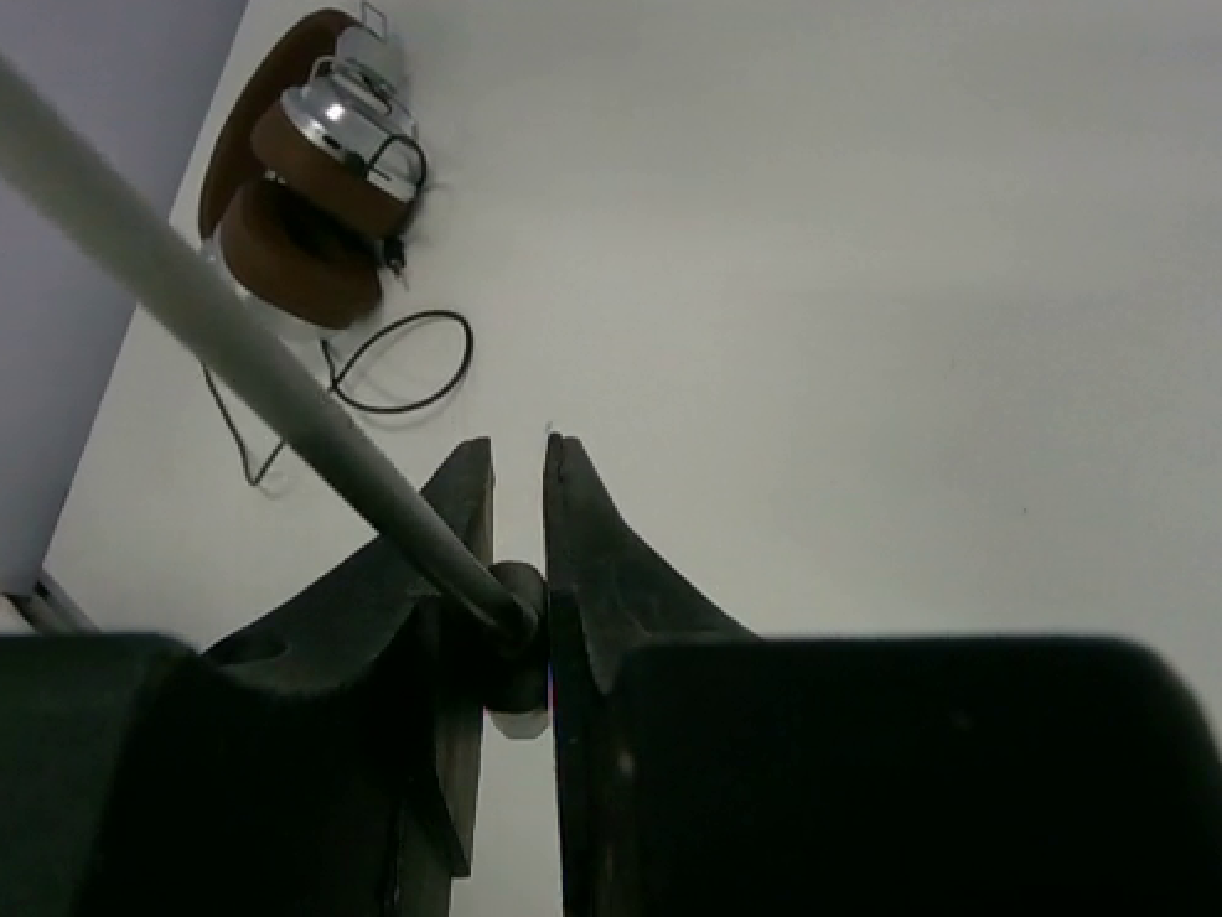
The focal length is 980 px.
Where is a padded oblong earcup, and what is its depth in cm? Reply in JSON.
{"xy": [286, 249], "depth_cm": 42.5}
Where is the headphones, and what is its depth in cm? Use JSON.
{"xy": [313, 187], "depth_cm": 42.2}
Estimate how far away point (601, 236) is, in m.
0.370
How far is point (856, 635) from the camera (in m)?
0.256
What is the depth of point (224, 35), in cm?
74.9
